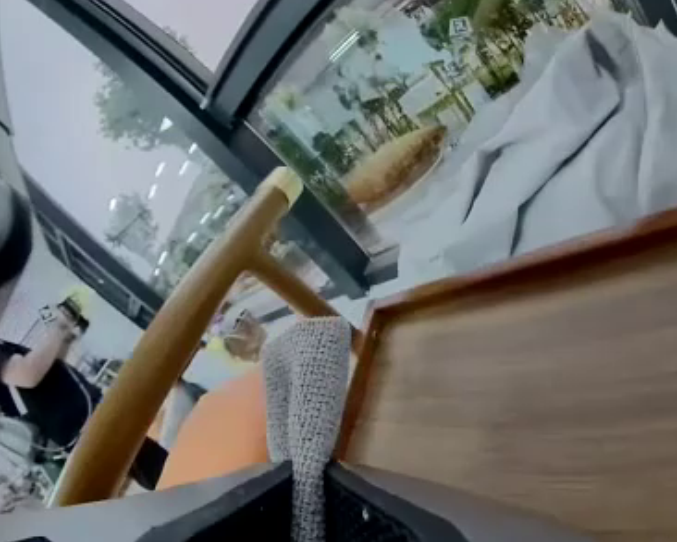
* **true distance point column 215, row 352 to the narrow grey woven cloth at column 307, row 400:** 117.9 centimeters
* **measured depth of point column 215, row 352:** 111.0 centimeters
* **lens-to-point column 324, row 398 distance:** 9.7 centimeters
